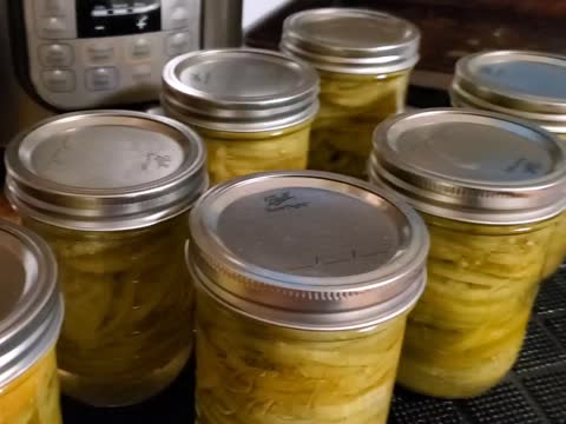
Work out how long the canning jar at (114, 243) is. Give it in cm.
12.5

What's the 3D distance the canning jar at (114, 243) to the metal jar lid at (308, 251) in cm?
8.4

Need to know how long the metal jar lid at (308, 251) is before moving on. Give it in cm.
8.9

